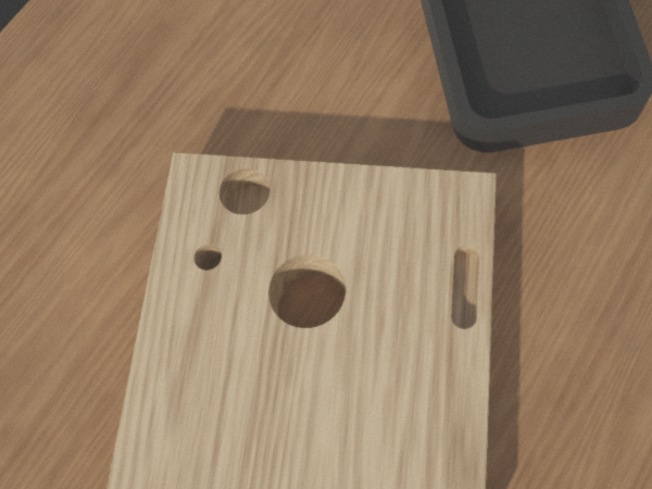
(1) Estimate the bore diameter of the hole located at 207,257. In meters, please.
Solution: 0.01
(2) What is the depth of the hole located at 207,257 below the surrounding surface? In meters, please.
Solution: 0.02
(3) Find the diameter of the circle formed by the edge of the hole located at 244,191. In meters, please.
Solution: 0.02
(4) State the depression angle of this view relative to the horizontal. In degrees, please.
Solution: 68
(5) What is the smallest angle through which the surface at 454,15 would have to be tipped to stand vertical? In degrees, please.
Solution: 90
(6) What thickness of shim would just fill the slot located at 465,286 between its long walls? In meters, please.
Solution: 0.01
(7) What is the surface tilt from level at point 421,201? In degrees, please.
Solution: 0
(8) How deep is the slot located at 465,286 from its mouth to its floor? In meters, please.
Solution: 0.01
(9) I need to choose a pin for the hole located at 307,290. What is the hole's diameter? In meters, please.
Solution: 0.03
